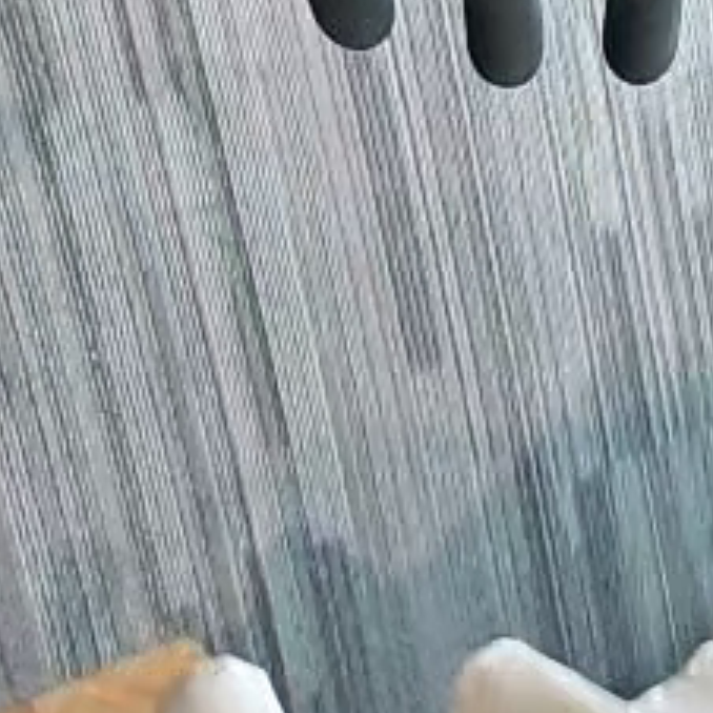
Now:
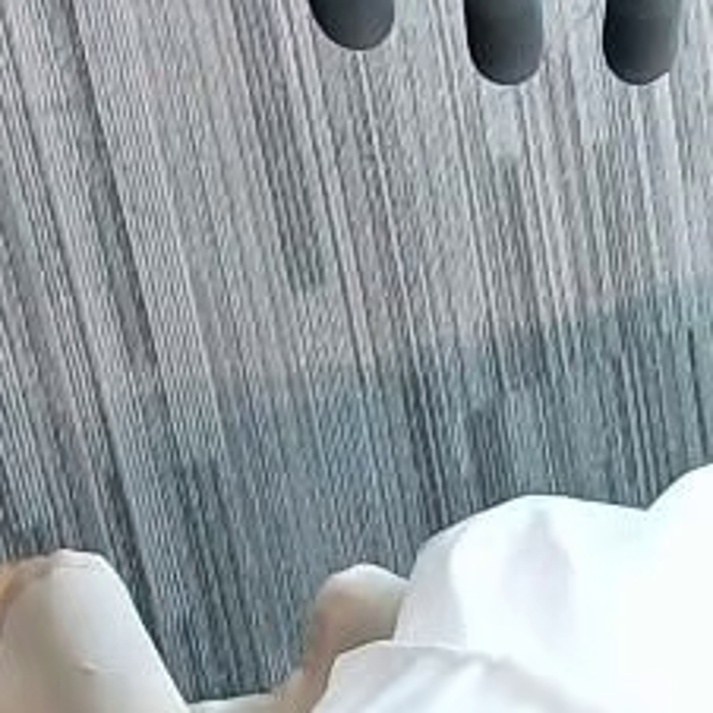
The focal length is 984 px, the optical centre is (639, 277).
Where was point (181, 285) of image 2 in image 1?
[311, 370]
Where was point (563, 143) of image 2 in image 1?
[663, 212]
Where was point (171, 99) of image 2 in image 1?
[304, 197]
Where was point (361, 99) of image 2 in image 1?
[472, 182]
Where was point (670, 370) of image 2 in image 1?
out of view
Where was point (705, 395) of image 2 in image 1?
out of view
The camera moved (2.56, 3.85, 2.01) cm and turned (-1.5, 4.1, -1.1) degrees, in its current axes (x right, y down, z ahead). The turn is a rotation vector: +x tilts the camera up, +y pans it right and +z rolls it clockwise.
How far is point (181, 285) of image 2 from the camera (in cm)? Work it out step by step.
Same point in image 1: (311, 370)
Lens distortion: small
With the camera's turn undone = (311, 370) rotated by (1.5, -4.1, 1.1) degrees = (230, 339)
Shift in y = 339 − 285 = 54 px
Pixels from centre = 339 − 277 = 62 px
Depth = (focal length × move down − pixels from centre × move ahead) / shift = (984 × 3.85 − 62 × 2.01) / 54 = (3788.4 − 124.62) / 54 = 3663.78 / 54 = 67.8 cm
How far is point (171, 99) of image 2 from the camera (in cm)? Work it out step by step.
Same point in image 1: (304, 197)
Lens distortion: small
With the camera's turn undone = (304, 197) rotated by (1.5, -4.1, 1.1) degrees = (224, 161)
Shift in y = 161 − 99 = 62 px
Pixels from centre = 161 − 277 = -116 px
Depth = (focal length × move down − pixels from centre × move ahead) / shift = (984 × 3.85 − (-116) × 2.01) / 62 = (3788.4 − (-233.16)) / 62 = 4021.56 / 62 = 64.9 cm
